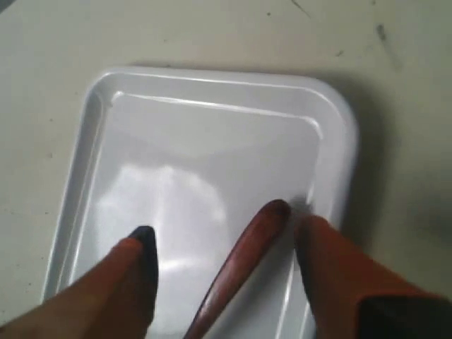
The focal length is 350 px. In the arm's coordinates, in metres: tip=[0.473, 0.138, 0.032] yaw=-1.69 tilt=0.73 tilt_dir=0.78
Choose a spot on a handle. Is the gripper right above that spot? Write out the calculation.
Handle: pixel (243, 265)
Going straight down, the gripper lands at: (278, 238)
Error right in the picture ≈ -0.015 m
Error up in the picture ≈ -0.014 m
Picture right, in the arm's axes = (cos(yaw), sin(yaw)) = (cos(-1.69), sin(-1.69)) = (-0.119, -0.993)
Picture up, in the arm's axes = (-sin(yaw), cos(yaw)) = (0.993, -0.119)
Move = error right × picture right + error up × picture up = -0.015 × (-0.119, -0.993) + (-0.014) × (0.993, -0.119) = (-0.012, 0.017) m
New position = tip + move = (0.473, 0.138) + (-0.012, 0.017) = (0.461, 0.155) m
Length of the move = √((-0.012)² + 0.017²) = 0.021 m
Lined up (within 0.02 m)? 0.021 ≥ 0.02, so no
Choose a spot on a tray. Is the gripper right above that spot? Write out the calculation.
Tray: pixel (198, 141)
Going straight down, the gripper lands at: (278, 238)
Error right in the picture ≈ -0.055 m
Error up in the picture ≈ 0.046 m
Picture right, in the arm's axes = (cos(yaw), sin(yaw)) = (cos(-1.69), sin(-1.69)) = (-0.119, -0.993)
Picture up, in the arm's axes = (-sin(yaw), cos(yaw)) = (0.993, -0.119)
Move = error right × picture right + error up × picture up = -0.055 × (-0.119, -0.993) + 0.046 × (0.993, -0.119) = (0.052, 0.049) m
New position = tip + move = (0.473, 0.138) + (0.052, 0.049) = (0.525, 0.187) m
Length of the move = √(0.052² + 0.049²) = 0.071 m
Lined up (within 0.02 m)? 0.071 ≥ 0.02, so no
